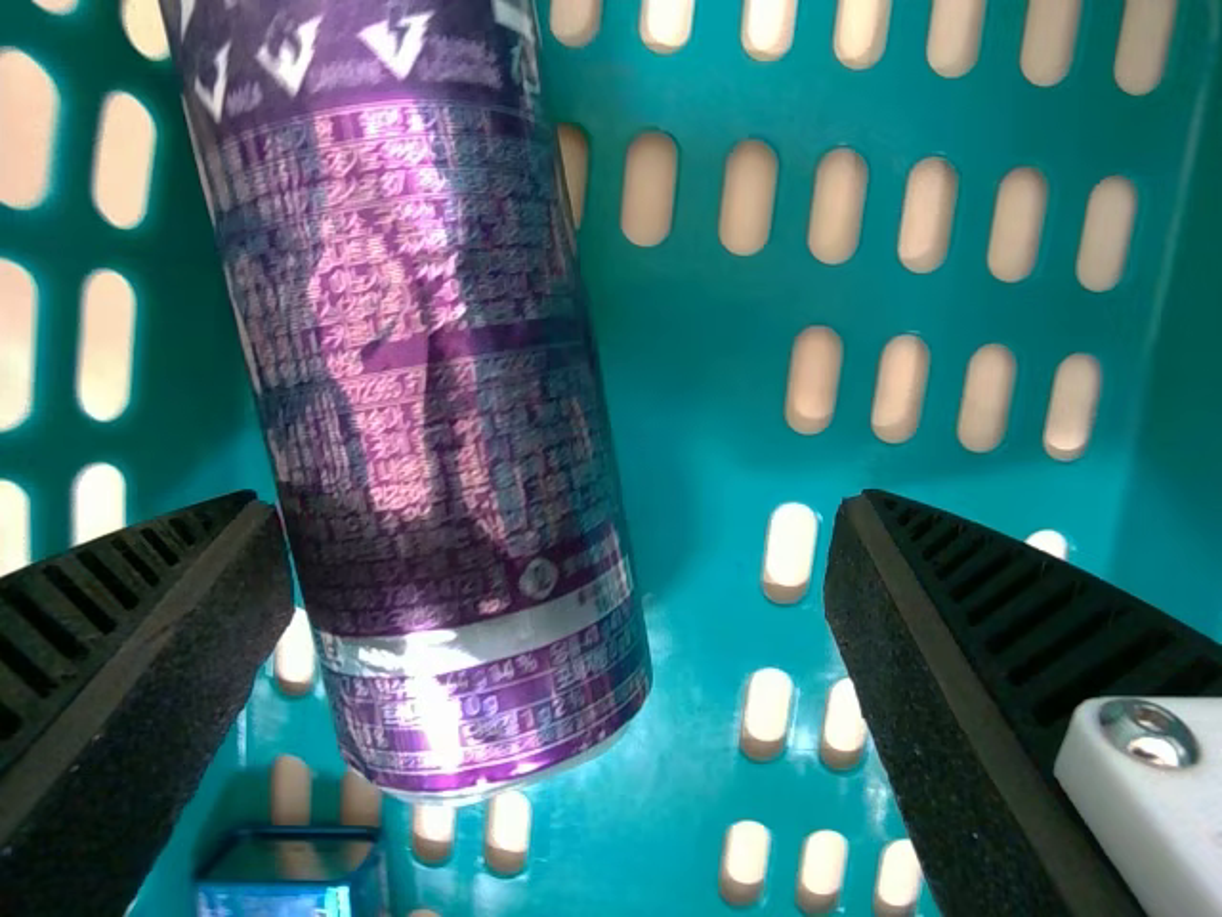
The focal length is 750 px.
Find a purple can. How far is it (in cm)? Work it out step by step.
Pixel: (451, 423)
Edges: (260, 414), (591, 337)
Apparent size = √((591 − 260)² + (414 − 337)²) = 340 px
Physical size ≈ 5.0 cm
Distance from the camera = focal length × physical size ÷ apparent size = 750 × 5.0 ÷ 340 = 11.0 cm
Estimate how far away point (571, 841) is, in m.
0.174
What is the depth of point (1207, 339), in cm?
13.9
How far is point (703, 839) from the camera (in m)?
0.173
